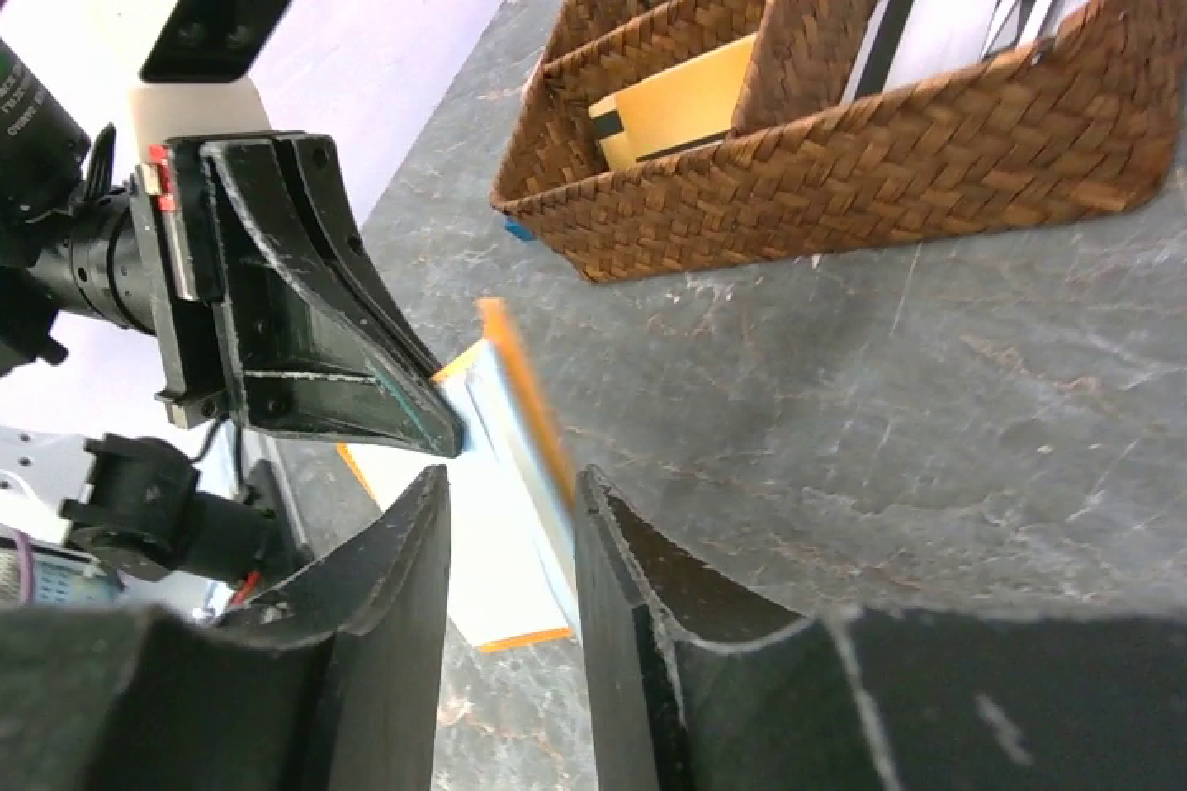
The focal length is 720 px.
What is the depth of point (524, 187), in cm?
38.7
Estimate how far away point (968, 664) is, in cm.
3.2
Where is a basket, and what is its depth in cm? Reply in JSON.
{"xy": [1026, 139], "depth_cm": 21.1}
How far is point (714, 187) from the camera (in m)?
0.282
